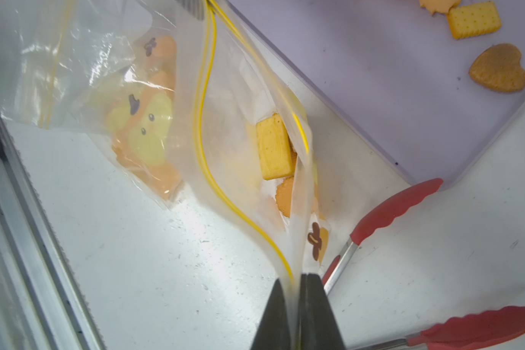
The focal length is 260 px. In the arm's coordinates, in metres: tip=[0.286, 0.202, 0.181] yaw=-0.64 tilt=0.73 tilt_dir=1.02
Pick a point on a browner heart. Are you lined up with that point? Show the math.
Browner heart: at (497, 67)
Where the gripper would land if lowered vertically: (286, 290)
Offset right in the image ~ 0.205 m
Offset up in the image ~ 0.159 m
Image right, in the arm's axes = (cos(yaw), sin(yaw)) = (cos(-0.64), sin(-0.64)) = (0.802, -0.597)
Image up, in the arm's axes = (-sin(yaw), cos(yaw)) = (0.597, 0.802)
Move = offset right * image right + offset up * image up = 0.205 * (0.802, -0.597) + 0.159 * (0.597, 0.802) = (0.259, 0.005) m
Goal = tip + move = (0.286, 0.202) + (0.259, 0.005) = (0.545, 0.207) m
Length of the move = sqrt(0.259**2 + 0.005**2) = 0.259 m
Lined up (within 0.02 m)? 0.259 >= 0.02, so no
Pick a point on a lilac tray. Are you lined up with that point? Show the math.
Lilac tray: at (371, 73)
Where the gripper would land if lowered vertically: (286, 290)
Offset right in the image ~ 0.088 m
Offset up in the image ~ 0.166 m
Image right, in the arm's axes = (cos(yaw), sin(yaw)) = (cos(-0.64), sin(-0.64)) = (0.802, -0.597)
Image up, in the arm's axes = (-sin(yaw), cos(yaw)) = (0.597, 0.802)
Move = offset right * image right + offset up * image up = 0.088 * (0.802, -0.597) + 0.166 * (0.597, 0.802) = (0.170, 0.081) m
Goal = tip + move = (0.286, 0.202) + (0.170, 0.081) = (0.456, 0.283) m
Length of the move = sqrt(0.170**2 + 0.081**2) = 0.188 m
Lined up (within 0.02 m)? 0.188 >= 0.02, so no
